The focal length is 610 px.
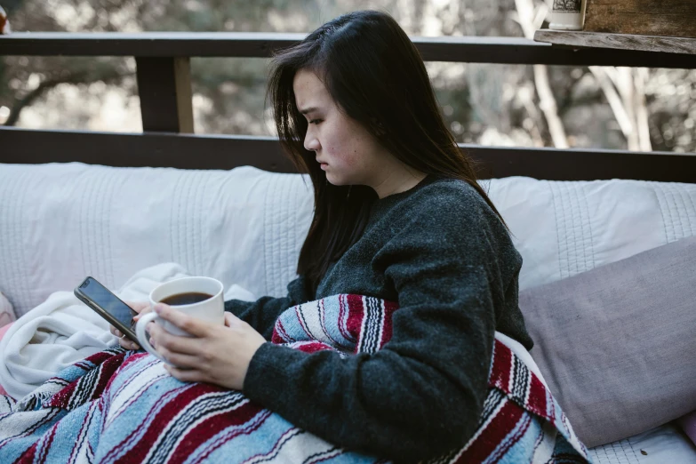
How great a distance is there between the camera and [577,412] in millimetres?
1172

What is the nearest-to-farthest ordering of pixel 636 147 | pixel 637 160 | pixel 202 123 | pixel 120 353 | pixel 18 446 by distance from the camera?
pixel 18 446, pixel 120 353, pixel 637 160, pixel 636 147, pixel 202 123

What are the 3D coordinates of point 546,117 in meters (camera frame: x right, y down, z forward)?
(1.78, -1.03, 5.44)

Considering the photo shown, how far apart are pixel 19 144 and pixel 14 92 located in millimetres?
4035

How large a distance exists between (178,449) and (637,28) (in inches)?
51.4

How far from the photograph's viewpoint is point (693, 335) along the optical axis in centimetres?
115

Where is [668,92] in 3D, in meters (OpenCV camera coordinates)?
(2.46, -1.07, 4.66)

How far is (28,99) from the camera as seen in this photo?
216 inches

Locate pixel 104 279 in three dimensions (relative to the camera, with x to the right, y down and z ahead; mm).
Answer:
(-651, 127, 1621)

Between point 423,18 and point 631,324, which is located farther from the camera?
point 423,18

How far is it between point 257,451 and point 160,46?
1374 mm

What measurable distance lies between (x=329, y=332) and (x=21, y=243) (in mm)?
1042

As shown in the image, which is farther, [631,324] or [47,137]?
[47,137]

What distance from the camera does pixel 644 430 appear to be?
1.18 metres

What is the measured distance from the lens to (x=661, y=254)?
127 centimetres

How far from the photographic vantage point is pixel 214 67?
227 inches

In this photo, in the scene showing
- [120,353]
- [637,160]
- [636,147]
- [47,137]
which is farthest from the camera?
[636,147]

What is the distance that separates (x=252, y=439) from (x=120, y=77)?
545cm

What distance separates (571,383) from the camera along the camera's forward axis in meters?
1.20

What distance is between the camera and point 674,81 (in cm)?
461

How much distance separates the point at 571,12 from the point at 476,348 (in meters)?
0.98

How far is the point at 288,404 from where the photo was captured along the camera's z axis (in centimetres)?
84

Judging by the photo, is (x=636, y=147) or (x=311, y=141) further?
(x=636, y=147)
